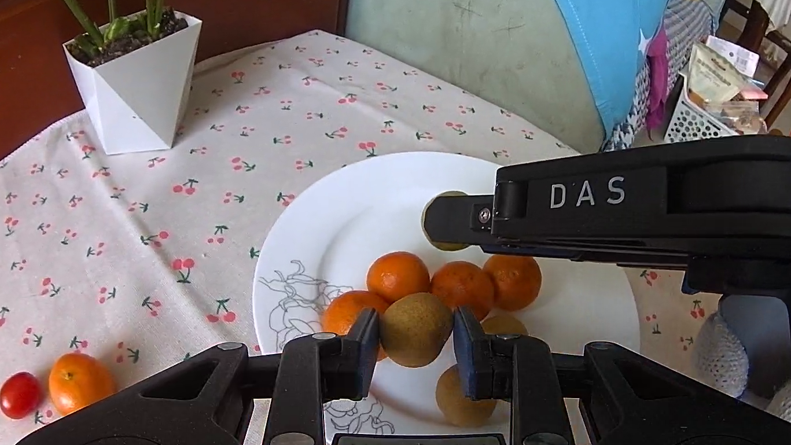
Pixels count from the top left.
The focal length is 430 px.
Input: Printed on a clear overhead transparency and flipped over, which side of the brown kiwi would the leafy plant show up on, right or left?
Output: Right
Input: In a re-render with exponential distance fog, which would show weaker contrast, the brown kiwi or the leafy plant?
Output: The leafy plant
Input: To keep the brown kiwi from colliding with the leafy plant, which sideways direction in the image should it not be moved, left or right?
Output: Left
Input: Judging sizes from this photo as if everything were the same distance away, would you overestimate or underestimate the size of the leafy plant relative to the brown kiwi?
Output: Underestimate
